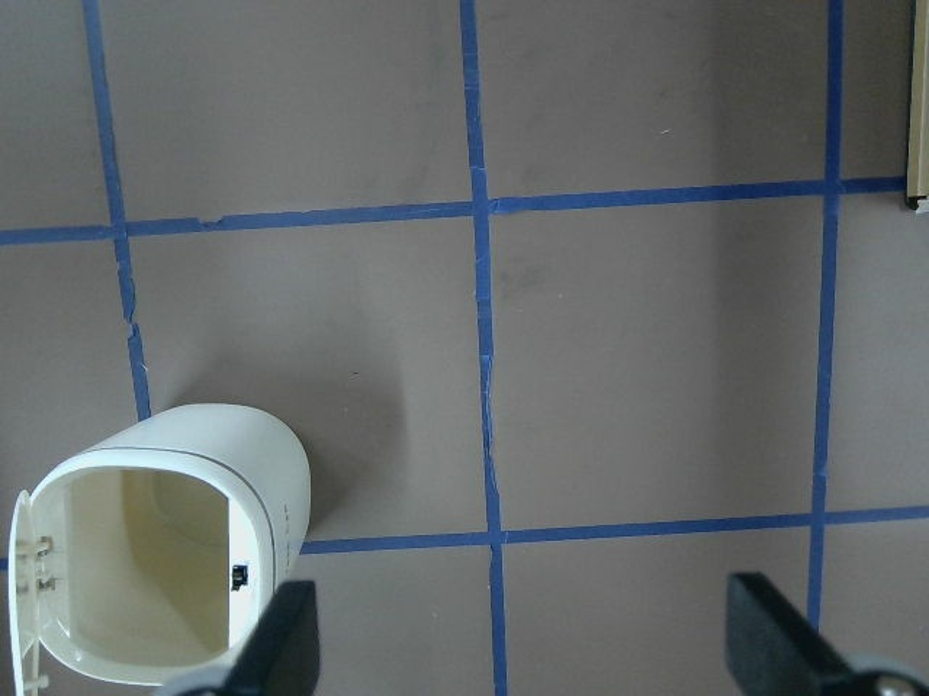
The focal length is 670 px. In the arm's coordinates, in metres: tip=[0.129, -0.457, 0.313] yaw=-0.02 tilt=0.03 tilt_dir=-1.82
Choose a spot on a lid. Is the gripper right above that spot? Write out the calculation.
Lid: pixel (26, 550)
Spot straight below the gripper: (489, 377)
Gap right in the image ≈ -0.240 m
Gap up in the image ≈ -0.062 m
Image right, in the arm's axes = (cos(yaw), sin(yaw)) = (cos(-0.02), sin(-0.02)) = (1.000, -0.020)
Image up, in the arm's axes = (-sin(yaw), cos(yaw)) = (0.020, 1.000)
Move = gap right * image right + gap up * image up = -0.240 * (1.000, -0.020) + (-0.062) * (0.020, 1.000) = (-0.241, -0.057) m
Target = tip + move = (0.129, -0.457) + (-0.241, -0.057) = (-0.112, -0.514) m
Distance to move = sqrt((-0.241)^2 + (-0.057)^2) = 0.248 m
Lined up (within 0.02 m)? 0.248 >= 0.02, so no
